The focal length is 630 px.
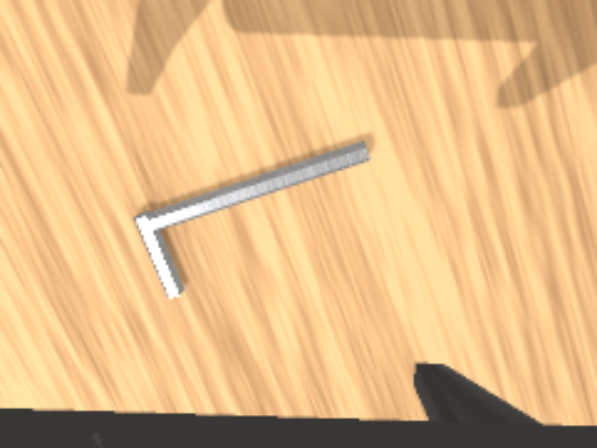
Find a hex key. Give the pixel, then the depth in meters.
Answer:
[234, 196], 0.139 meters

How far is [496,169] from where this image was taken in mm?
144

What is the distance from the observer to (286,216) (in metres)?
0.145

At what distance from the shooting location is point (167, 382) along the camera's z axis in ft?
0.520

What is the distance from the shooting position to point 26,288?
0.487 feet

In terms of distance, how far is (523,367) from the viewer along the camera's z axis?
0.160 meters

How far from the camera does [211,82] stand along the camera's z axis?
135 millimetres

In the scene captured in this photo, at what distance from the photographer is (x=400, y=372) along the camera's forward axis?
0.524 feet
